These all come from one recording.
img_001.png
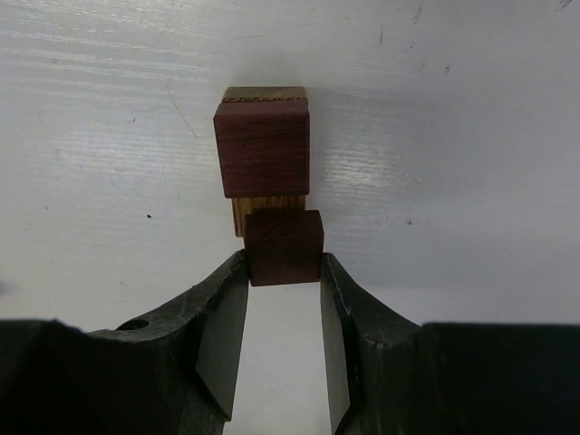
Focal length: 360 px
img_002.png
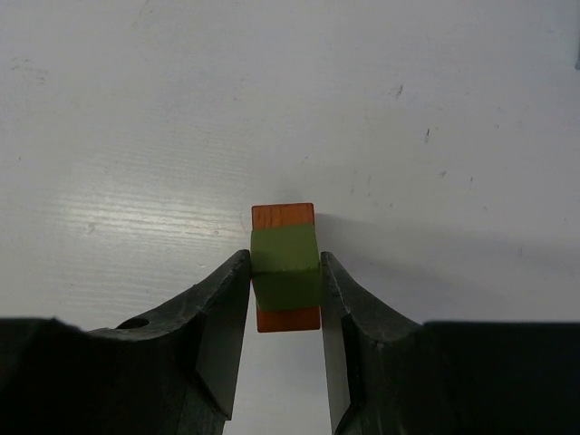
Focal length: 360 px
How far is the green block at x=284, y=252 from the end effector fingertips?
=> 4 mm
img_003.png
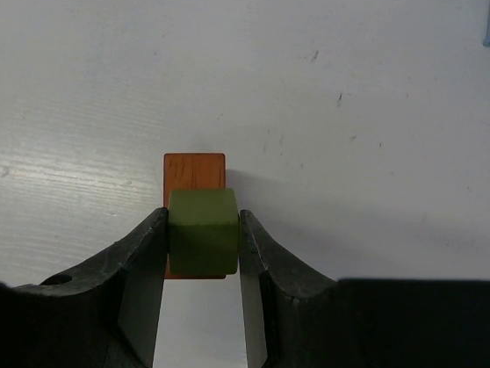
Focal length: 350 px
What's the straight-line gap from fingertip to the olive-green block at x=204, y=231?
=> 12 mm
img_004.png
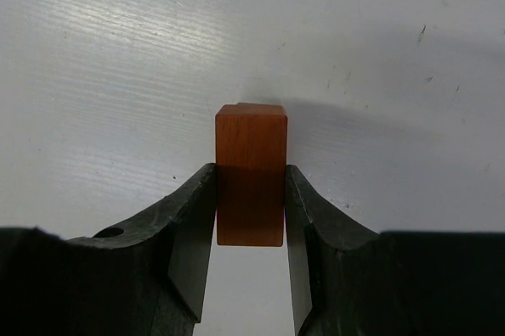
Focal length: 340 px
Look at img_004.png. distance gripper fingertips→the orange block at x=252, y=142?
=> 17 mm
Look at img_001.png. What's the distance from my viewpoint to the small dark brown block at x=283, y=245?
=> 134 mm
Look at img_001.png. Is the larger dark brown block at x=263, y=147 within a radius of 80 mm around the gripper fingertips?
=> Yes
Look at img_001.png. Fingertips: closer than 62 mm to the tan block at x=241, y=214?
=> Yes
